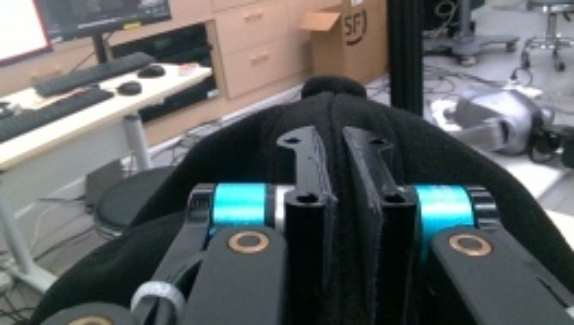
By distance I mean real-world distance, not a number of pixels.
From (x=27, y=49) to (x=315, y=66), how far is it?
210.5cm

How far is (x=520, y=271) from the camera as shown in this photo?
0.065m

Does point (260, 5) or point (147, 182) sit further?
point (260, 5)

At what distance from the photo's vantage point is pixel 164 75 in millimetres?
1643

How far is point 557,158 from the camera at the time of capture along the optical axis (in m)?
2.004

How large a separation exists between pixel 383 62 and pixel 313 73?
0.502m

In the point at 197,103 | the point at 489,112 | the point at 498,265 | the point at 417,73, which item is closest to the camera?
the point at 498,265

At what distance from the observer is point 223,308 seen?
0.189 ft

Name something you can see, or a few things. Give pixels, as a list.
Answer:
- black cap [335, 118]

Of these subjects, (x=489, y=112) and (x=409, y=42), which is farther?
(x=489, y=112)

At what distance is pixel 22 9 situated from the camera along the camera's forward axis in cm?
143.0

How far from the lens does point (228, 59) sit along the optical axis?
9.582 ft

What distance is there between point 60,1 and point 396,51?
3.671 feet

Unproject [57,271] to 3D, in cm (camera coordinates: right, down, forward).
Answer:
(-84.8, 40.3, 174.7)

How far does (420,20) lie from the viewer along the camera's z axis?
139.3 cm

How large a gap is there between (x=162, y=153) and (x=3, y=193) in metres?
1.099

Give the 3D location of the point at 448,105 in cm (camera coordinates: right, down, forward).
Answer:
(87.4, -30.9, 255.6)

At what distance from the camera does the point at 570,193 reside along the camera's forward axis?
1.855 m
